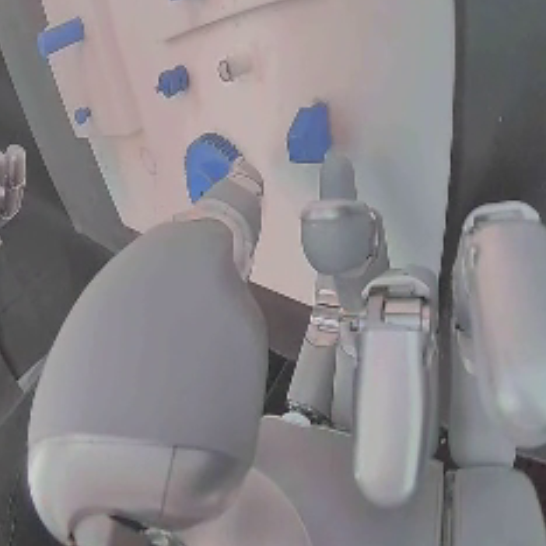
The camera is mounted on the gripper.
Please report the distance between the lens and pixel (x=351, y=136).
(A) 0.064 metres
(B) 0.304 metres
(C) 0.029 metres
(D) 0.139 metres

D

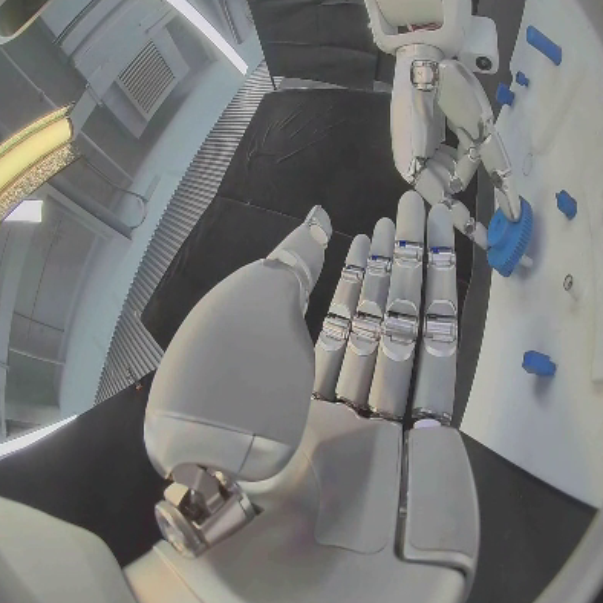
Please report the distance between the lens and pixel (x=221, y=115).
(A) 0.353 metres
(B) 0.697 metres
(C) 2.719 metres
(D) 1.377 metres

D

